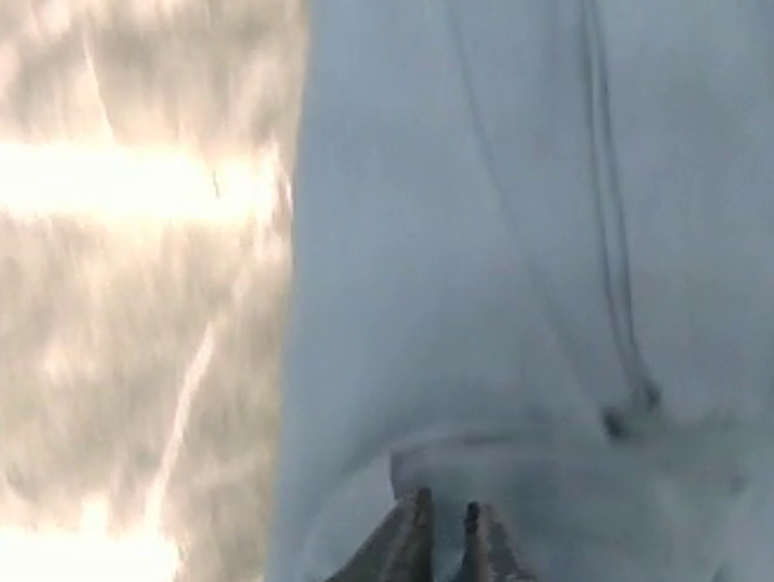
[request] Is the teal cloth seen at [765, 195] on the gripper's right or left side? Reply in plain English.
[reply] Compared with the jaws, the teal cloth is off to the right.
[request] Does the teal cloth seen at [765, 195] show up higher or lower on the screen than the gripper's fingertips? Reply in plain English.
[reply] The teal cloth seen at [765, 195] is higher in the picture.
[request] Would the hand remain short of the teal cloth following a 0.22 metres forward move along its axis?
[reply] no
